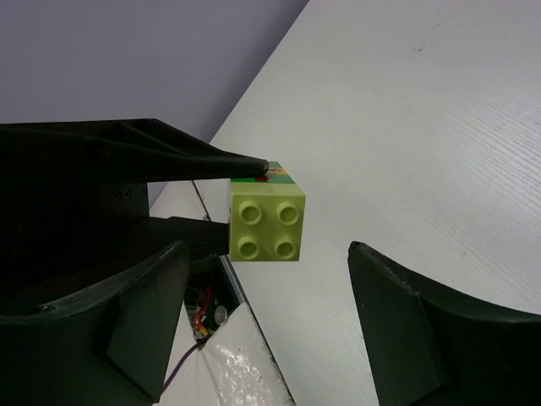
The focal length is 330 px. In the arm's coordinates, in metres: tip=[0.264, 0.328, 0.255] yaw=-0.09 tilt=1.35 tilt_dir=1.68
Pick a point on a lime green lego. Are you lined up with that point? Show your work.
Lime green lego: pixel (267, 205)
Going straight down, the gripper lands at: (267, 248)
Offset right in the image ≈ 0.012 m
Offset up in the image ≈ 0.013 m
Image right, in the arm's axes = (cos(yaw), sin(yaw)) = (cos(-0.09), sin(-0.09)) = (0.996, -0.090)
Image up, in the arm's axes = (-sin(yaw), cos(yaw)) = (0.090, 0.996)
Move = offset right × image right + offset up × image up = 0.012 × (0.996, -0.090) + 0.013 × (0.090, 0.996) = (0.013, 0.012) m
Goal = tip + move = (0.264, 0.328) + (0.013, 0.012) = (0.277, 0.340) m
Distance to move = √(0.013² + 0.012²) = 0.018 m
Lined up (within 0.02 m)? 0.018 < 0.02, so yes
